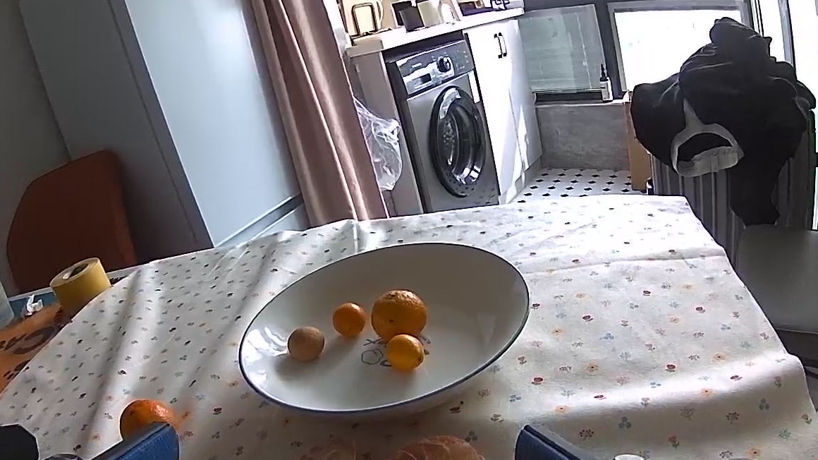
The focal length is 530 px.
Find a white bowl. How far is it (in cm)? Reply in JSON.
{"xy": [476, 295], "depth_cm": 38.9}
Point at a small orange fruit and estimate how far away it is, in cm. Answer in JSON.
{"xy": [398, 314], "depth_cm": 37.4}
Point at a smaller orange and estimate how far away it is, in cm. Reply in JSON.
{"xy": [147, 406], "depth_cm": 35.1}
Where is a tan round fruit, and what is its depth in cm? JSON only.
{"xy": [303, 342], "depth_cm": 38.9}
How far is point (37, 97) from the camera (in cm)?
126.2
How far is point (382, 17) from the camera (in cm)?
183.3
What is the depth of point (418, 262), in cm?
43.6
